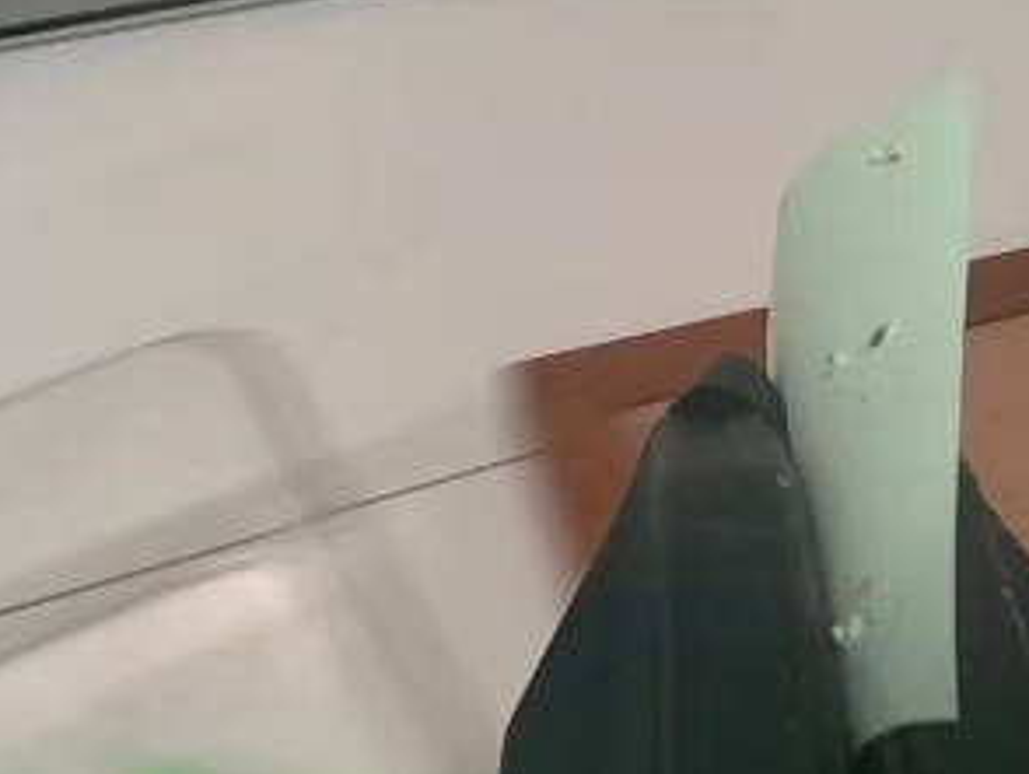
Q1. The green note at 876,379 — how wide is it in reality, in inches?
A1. 0.4

